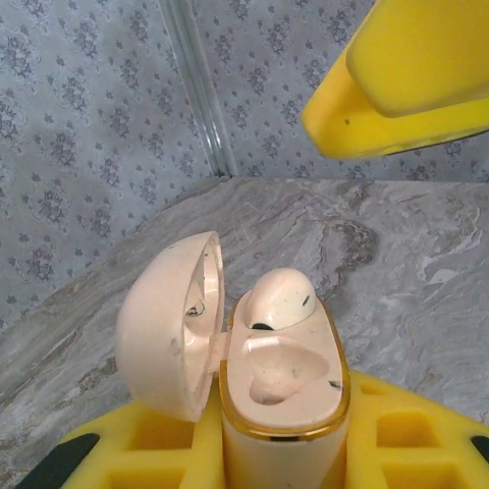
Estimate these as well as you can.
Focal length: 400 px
For a robot that picked up the earbud, which way would it carry it to reach the lid, left or right in the frame? Left
Is the earbud too wide to fit between gripper fingers opened all the way to 1.3 in? No
